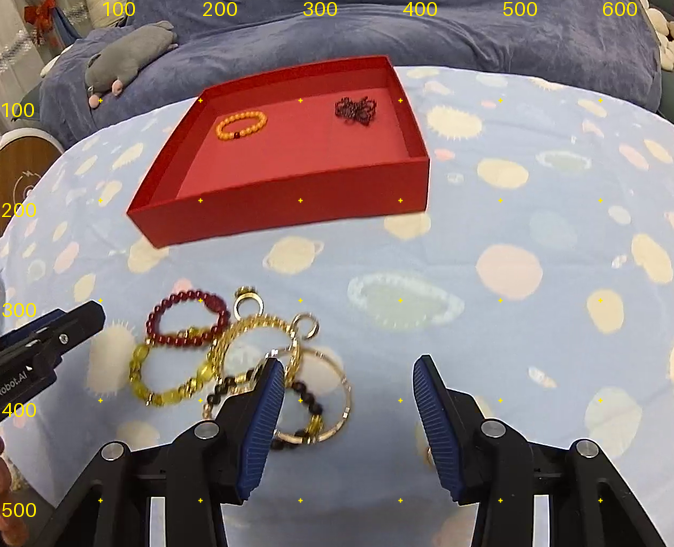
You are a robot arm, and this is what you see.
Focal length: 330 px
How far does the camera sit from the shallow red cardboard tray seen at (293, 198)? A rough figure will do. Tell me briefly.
23 centimetres, roughly.
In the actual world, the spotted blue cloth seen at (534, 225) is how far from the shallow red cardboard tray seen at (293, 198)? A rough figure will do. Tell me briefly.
Roughly 18 centimetres.
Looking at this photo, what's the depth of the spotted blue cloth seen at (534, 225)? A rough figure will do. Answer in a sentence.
The spotted blue cloth seen at (534, 225) sits about 22 centimetres away.
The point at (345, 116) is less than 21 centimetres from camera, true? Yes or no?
No
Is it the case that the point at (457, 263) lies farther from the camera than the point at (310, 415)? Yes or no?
Yes
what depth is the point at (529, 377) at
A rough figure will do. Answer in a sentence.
It's 16 centimetres away.
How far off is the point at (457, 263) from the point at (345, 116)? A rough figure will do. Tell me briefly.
22 centimetres
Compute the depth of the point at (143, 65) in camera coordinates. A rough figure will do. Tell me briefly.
About 89 centimetres.
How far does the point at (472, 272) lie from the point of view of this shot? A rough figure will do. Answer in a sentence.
It's roughly 21 centimetres from the lens.
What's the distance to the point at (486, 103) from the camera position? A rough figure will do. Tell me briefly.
Maybe 33 centimetres.
